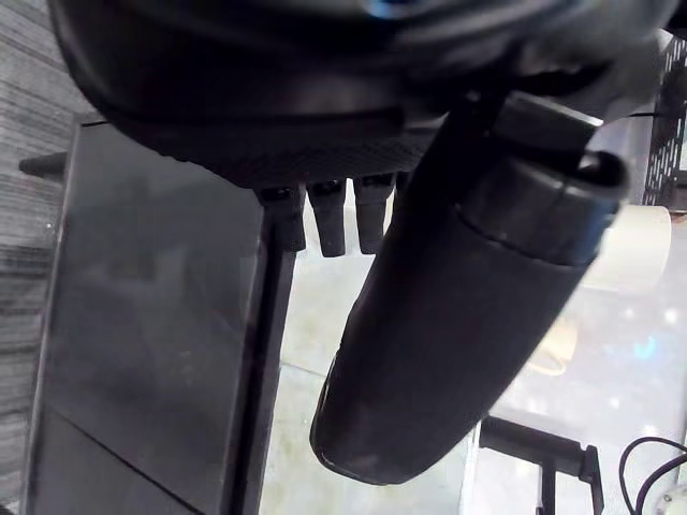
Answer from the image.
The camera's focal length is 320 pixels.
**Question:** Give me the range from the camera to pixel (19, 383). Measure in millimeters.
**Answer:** 648

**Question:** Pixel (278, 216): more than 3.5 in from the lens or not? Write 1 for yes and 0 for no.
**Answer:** 1

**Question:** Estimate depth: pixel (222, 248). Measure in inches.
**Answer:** 10.9

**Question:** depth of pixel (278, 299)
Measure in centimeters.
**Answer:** 24.7

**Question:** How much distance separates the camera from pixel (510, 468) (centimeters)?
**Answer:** 61.6

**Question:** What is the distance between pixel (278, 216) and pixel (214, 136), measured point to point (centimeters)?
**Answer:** 9.6

